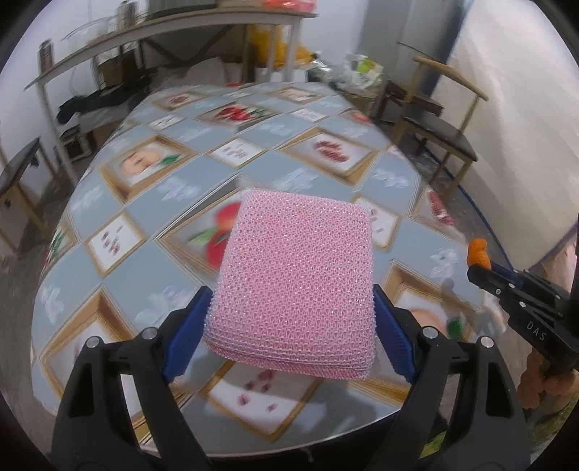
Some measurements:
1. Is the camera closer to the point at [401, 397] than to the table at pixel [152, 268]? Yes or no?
Yes.
